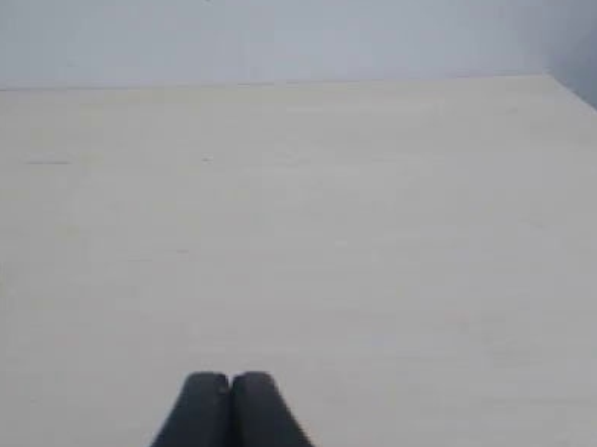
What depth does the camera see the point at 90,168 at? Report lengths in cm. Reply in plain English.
That's 54.0 cm.
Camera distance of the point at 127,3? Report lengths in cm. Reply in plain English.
The camera is 62.7 cm from the point at 127,3.
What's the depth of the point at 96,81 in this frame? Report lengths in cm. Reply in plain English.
Estimated at 66.0 cm.
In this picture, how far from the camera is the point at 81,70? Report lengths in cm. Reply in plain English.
About 65.2 cm.
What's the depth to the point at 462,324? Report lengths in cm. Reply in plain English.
That's 42.7 cm.
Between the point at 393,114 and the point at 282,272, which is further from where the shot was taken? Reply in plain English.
I think the point at 393,114.
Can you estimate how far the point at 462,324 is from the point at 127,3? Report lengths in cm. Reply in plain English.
Somewhere around 39.3 cm.
